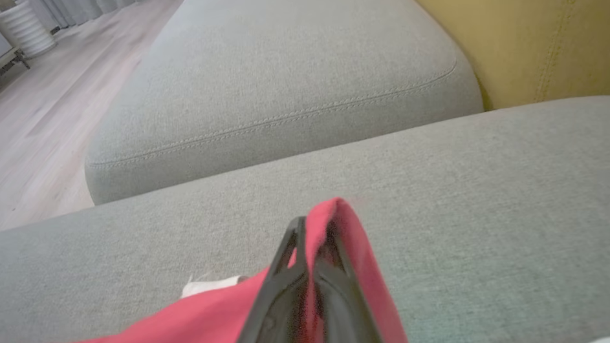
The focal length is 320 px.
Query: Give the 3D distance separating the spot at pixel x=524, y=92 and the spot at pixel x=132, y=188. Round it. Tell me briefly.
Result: The distance is about 0.49m.
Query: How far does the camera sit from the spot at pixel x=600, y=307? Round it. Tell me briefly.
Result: Depth: 0.13m.
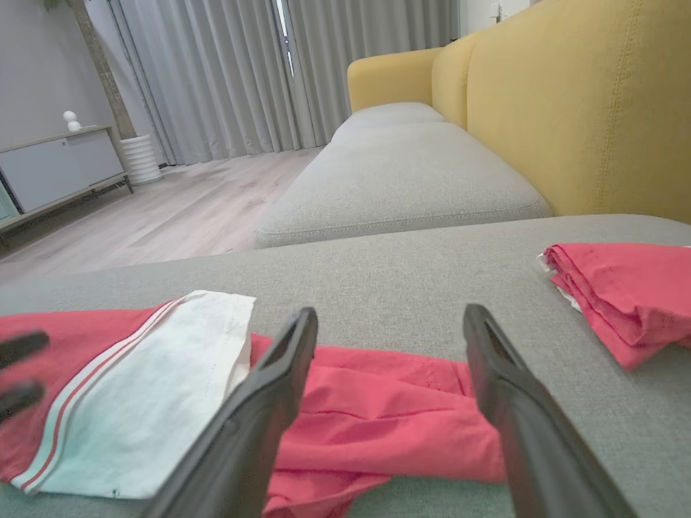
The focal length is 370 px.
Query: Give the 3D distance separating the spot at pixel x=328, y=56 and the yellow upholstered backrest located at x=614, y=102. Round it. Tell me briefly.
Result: The distance is about 3.33m.
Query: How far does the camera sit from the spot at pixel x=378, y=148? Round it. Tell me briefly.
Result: Depth: 1.03m.
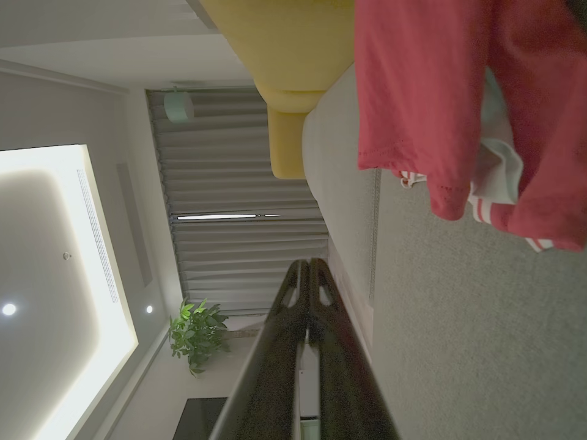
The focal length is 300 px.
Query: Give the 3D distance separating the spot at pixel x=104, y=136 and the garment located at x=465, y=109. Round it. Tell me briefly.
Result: The distance is about 3.65m.
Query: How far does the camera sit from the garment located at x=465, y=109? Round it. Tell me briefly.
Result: Depth: 0.12m.
